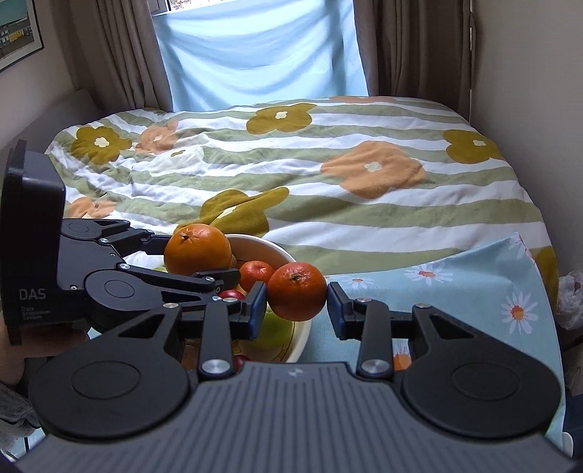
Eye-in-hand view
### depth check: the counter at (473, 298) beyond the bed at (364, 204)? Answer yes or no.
No.

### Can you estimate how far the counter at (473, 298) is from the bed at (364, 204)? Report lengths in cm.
41.0 cm.

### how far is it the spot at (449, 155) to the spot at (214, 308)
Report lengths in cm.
85.2 cm.

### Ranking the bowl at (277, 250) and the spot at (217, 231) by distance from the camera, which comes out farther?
The bowl at (277, 250).

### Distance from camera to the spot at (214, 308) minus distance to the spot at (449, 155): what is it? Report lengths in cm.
-63.7 cm.

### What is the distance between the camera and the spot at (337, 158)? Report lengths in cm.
78.9 cm.

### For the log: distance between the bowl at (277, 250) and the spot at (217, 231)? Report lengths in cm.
8.6 cm.

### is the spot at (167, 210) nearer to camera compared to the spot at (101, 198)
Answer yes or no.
Yes.

